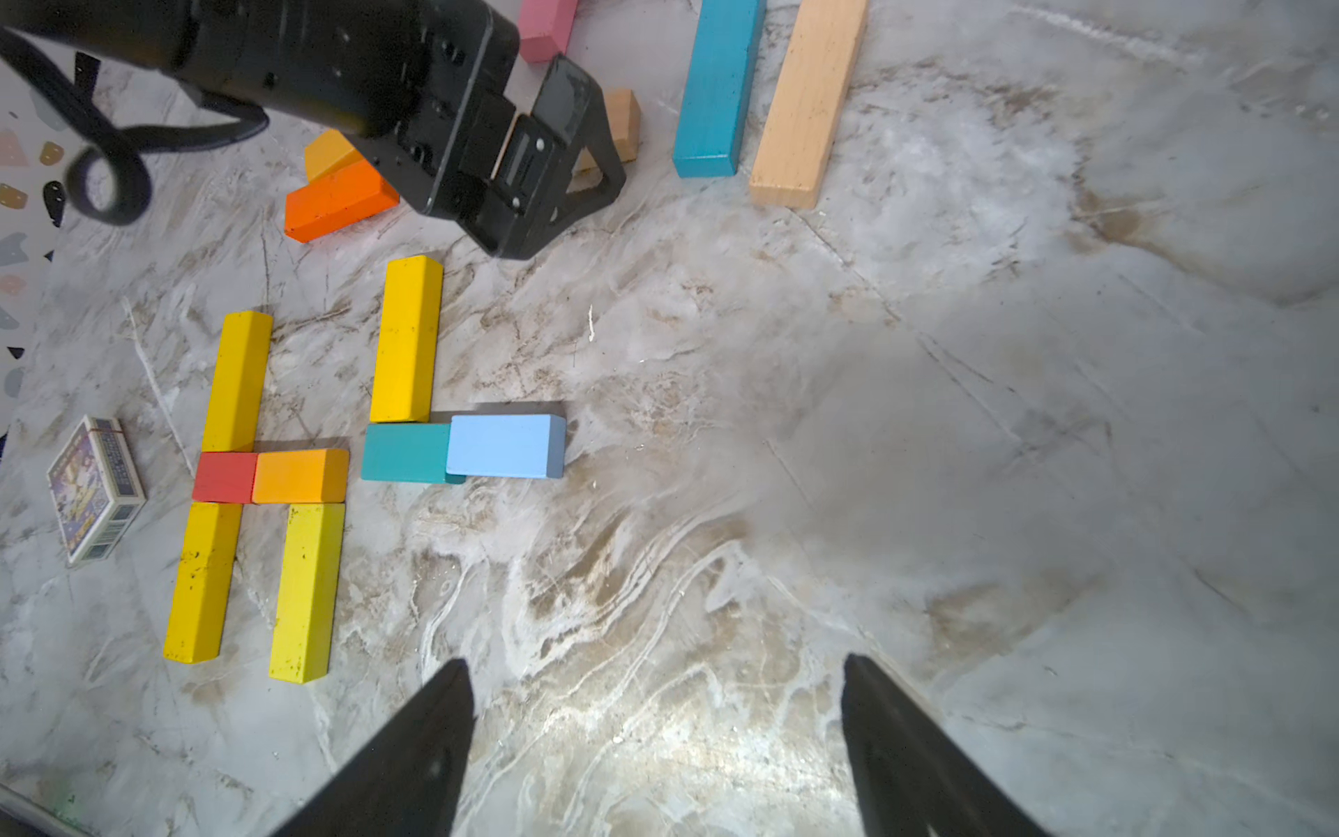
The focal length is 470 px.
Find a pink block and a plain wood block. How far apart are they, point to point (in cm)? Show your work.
Pink block: at (537, 33), depth ≈ 26.9 cm
Plain wood block: at (788, 167), depth ≈ 20.5 cm
Difference across the image ≈ 16.3 cm
Depth difference = 26.9 - 20.5 = 6.4 cm
Straight-line distance = √(difference across the image² + depth difference²) = √(16.3² + 6.4²) = 17.5 cm
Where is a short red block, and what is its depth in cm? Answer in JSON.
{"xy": [225, 475], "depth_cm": 29.8}
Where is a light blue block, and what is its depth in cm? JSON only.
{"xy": [499, 446], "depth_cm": 23.0}
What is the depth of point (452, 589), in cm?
24.3
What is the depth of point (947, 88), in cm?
20.1
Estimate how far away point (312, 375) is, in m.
0.307
